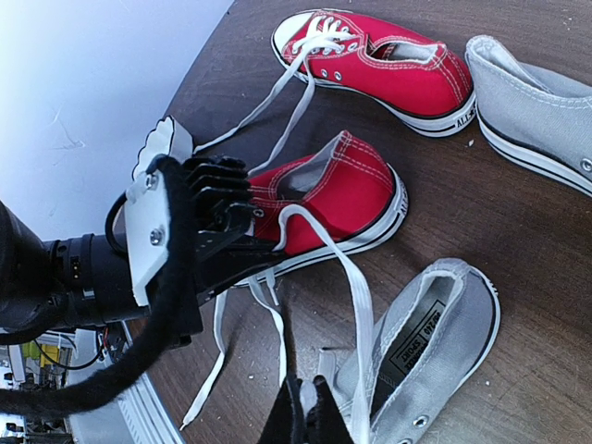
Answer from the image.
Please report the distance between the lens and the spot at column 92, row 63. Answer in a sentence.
The z-distance from the camera to the spot at column 92, row 63 is 49.1 cm.
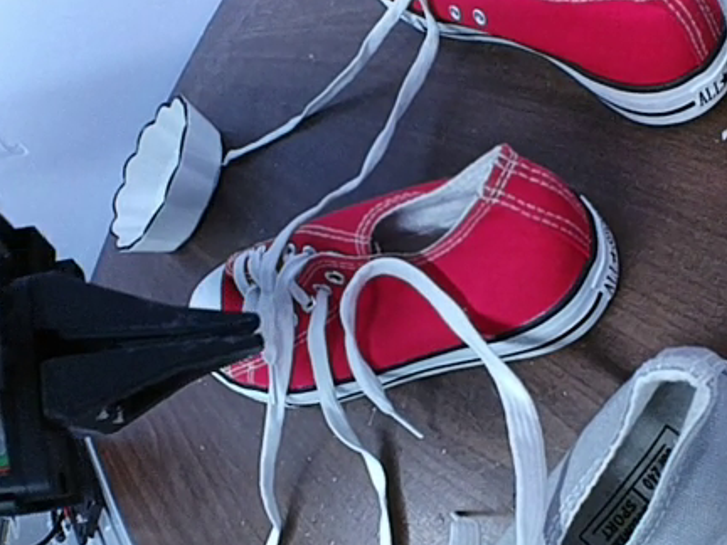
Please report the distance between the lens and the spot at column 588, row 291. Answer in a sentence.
The z-distance from the camera to the spot at column 588, row 291 is 18.5 cm.
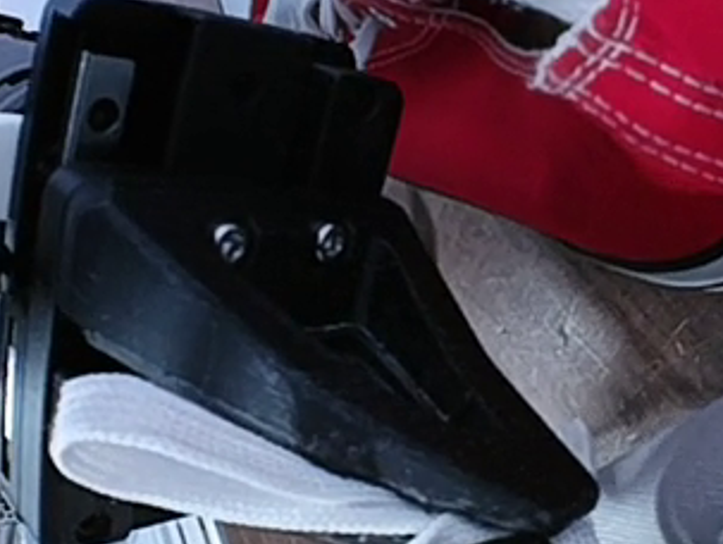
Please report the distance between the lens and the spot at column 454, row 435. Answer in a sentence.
The z-distance from the camera to the spot at column 454, row 435 is 10.2 cm.
